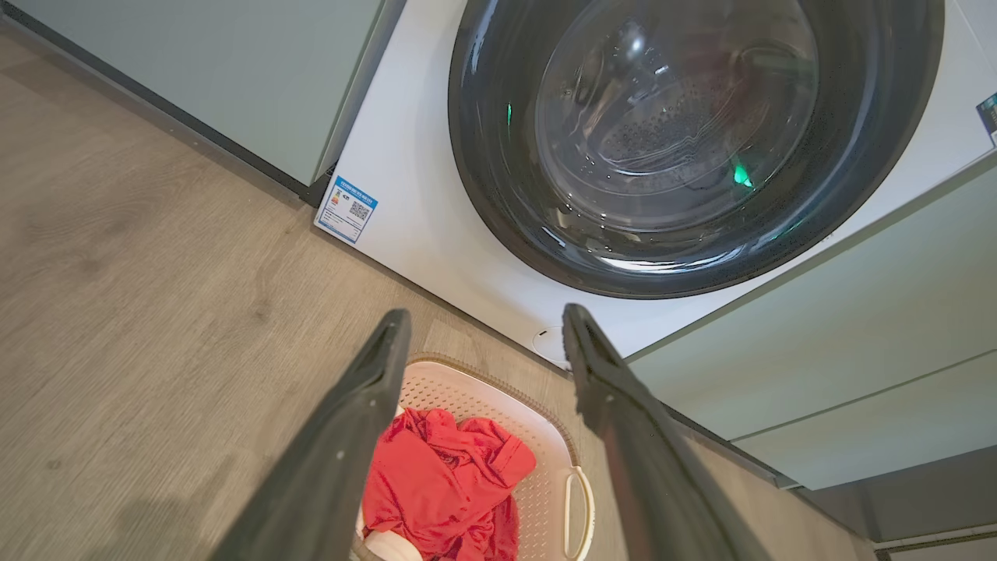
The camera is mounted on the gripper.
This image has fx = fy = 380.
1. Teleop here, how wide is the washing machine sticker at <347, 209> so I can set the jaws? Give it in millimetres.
Close to 70 millimetres.
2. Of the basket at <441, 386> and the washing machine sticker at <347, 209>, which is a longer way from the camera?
The washing machine sticker is further away.
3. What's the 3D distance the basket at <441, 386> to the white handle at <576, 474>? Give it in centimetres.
roughly 21.3 centimetres
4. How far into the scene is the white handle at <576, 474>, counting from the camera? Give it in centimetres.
It's roughly 50.3 centimetres from the lens.
